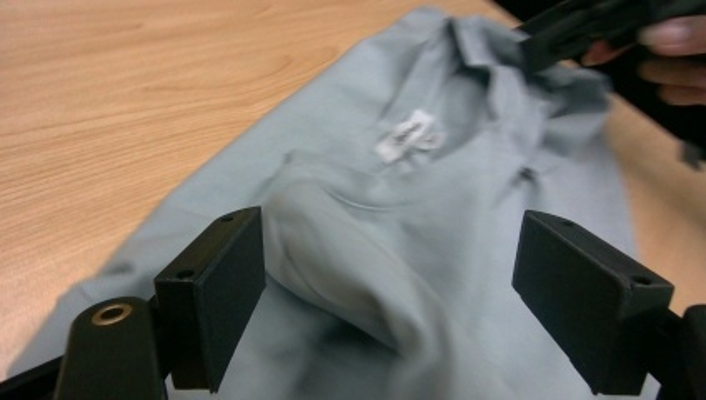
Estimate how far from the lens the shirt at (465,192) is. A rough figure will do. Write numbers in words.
Twenty centimetres
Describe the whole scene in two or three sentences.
A crumpled grey-blue garment with a small white label lies on a light wooden table. Two black gripper jaws reach in from the lower left and lower right, on either side of a raised fold in the fabric. At the upper right, a person's fingers can be seen beside another blurry black object near the far end of the cloth.
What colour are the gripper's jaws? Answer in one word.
Black
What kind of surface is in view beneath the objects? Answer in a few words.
A light wood-grain tabletop
